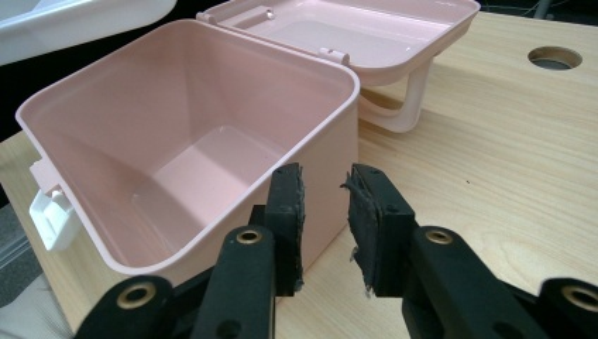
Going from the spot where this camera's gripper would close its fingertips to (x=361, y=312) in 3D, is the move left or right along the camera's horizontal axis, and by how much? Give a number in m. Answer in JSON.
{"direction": "right", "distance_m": 0.036}

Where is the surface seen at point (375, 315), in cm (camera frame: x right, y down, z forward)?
(5.4, 10.0, 21.0)

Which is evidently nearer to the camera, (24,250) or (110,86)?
(110,86)

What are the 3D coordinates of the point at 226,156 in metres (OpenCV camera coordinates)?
(-0.077, -0.015, 0.329)

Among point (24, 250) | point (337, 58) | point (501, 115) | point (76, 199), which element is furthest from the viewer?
point (24, 250)

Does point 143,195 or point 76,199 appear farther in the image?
point 143,195

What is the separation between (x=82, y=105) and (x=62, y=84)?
0.021m

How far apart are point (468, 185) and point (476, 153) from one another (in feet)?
0.129

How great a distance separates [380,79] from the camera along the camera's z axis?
20.6 cm

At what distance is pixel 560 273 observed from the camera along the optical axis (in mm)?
207

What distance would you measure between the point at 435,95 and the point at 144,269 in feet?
1.098

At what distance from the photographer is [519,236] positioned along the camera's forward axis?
0.227m

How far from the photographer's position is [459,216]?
0.245m

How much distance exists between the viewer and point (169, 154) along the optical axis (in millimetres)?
334

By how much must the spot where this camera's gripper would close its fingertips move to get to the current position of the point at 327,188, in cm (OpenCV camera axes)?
(1.0, 0.3, 7.9)

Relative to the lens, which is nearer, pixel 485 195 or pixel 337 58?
pixel 337 58

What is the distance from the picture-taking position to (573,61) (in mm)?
350

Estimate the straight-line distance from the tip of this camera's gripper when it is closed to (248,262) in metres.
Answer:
0.055

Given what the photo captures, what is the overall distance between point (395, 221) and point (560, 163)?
275mm

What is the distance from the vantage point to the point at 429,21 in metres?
0.274

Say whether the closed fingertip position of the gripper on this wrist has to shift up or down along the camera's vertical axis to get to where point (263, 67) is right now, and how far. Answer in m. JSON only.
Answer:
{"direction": "up", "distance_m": 0.089}

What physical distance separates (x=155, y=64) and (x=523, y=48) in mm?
418

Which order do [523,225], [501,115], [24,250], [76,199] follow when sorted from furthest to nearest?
[24,250]
[501,115]
[523,225]
[76,199]

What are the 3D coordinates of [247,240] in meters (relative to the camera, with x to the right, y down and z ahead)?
(-0.011, 0.016, 0.069)

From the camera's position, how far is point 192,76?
313 millimetres

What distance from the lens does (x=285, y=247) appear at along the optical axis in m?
0.077

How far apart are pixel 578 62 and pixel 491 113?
0.456 ft
